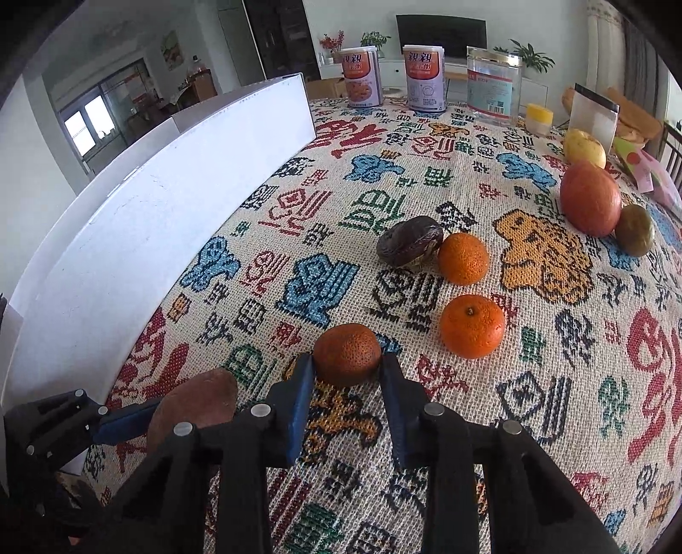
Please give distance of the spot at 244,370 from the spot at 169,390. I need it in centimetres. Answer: 6.2 cm
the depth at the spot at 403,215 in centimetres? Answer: 19.4 cm
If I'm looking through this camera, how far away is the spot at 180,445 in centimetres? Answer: 5.6 cm
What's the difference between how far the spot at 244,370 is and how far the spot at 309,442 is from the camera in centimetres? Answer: 2.8 cm
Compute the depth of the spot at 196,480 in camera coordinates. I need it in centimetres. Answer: 4.9 cm
